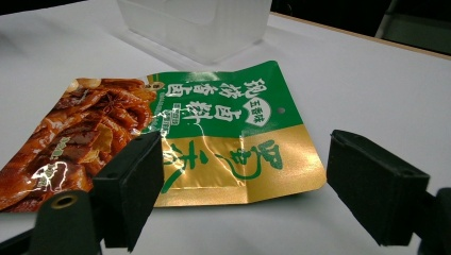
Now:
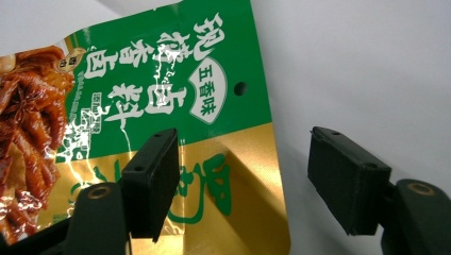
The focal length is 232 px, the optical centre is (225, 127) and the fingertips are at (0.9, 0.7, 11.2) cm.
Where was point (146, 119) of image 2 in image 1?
[214, 121]
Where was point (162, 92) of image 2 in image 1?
[224, 110]
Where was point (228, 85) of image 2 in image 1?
[272, 109]
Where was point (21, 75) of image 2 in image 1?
[110, 89]
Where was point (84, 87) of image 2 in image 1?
[165, 100]
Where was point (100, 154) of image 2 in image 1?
[177, 136]
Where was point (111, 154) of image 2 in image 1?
[186, 137]
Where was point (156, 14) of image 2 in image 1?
[218, 74]
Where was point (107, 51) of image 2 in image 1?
[184, 85]
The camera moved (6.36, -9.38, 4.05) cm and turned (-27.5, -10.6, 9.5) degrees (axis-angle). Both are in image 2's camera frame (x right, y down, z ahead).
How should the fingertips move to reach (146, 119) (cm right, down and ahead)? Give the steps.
Same point in image 1: (214, 121)
Lens distortion: small
Without the rotation = (214, 121) rotated by (27.5, 10.6, -9.5) degrees = (248, -3)
Parallax in y = -3 - 119 = -122 px
Pixels from centre = -3 - 127 = -130 px
Depth = (focal length * move down - pixels from centre * move ahead) / parallax = (232 * (-9.38) - (-130) * 4.05) / (-122) = (-2176.16 - (-526.5)) / (-122) = -1649.66 / (-122) = 13.5 cm
Right of the camera = (x - centre x) * depth / focal length = (146 - 225) * 13.5 / 232 = -4.6 cm
Down from the camera = (y - centre y) * depth / focal length = (119 - 127) * 13.5 / 232 = -0.5 cm
From the fingertips = (right, down, depth) - fingertips = (-4.6, -0.5, 13.5) - (0.9, 0.7, 11.2) = (-5.5, -1.2, 2.3) cm
Would closing now pinch that exact spot? no
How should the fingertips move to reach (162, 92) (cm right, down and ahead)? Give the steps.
Same point in image 1: (224, 110)
Lens distortion: small
Without the rotation = (224, 110) rotated by (27.5, 10.6, -9.5) degrees = (258, -21)
Parallax in y = -21 - 92 = -113 px
Pixels from centre = -21 - 127 = -148 px
Depth = (focal length * move down - pixels from centre * move ahead) / parallax = (232 * (-9.38) - (-148) * 4.05) / (-113) = (-2176.16 - (-599.4)) / (-113) = -1576.76 / (-113) = 14.0 cm
Right of the camera = (x - centre x) * depth / focal length = (162 - 225) * 14.0 / 232 = -3.8 cm
Down from the camera = (y - centre y) * depth / focal length = (92 - 127) * 14.0 / 232 = -2.1 cm
From the fingertips = (right, down, depth) - fingertips = (-3.8, -2.1, 14.0) - (0.9, 0.7, 11.2) = (-4.7, -2.8, 2.8) cm
Would closing now pinch that exact spot? no
